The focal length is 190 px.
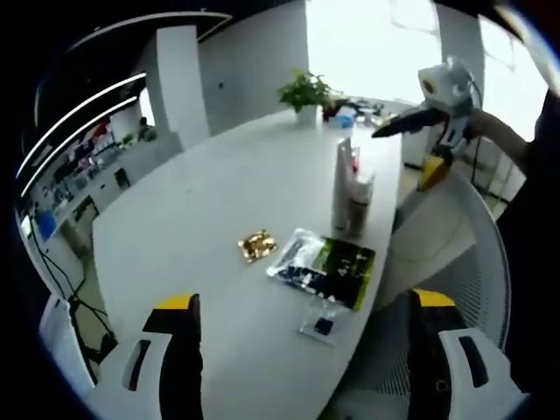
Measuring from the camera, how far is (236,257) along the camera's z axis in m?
0.33

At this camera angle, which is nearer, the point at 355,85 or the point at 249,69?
the point at 355,85

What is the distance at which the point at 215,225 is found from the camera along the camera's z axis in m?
0.40

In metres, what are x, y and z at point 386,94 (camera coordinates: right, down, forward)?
(1.071, -1.445, 1.694)

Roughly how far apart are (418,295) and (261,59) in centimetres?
298.9

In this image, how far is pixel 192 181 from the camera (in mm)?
601

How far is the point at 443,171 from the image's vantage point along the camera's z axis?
0.529 ft

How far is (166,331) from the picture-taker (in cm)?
5.5

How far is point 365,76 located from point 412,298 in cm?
243.5

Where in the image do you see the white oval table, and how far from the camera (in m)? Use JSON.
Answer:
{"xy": [201, 202], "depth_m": 0.482}

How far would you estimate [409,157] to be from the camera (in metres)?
1.97

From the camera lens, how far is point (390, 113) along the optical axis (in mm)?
1299

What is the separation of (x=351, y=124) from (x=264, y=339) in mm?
1092

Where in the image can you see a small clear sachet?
[322, 322]

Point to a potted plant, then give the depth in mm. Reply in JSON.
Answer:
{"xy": [305, 91], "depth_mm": 914}

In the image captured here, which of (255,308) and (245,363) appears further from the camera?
(255,308)

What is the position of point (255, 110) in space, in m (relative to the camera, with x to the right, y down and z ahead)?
(-0.663, -1.654, 2.549)

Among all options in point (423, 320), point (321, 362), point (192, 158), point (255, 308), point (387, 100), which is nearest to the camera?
point (423, 320)

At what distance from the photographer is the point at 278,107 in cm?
241.7

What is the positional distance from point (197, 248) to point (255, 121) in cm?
132.3
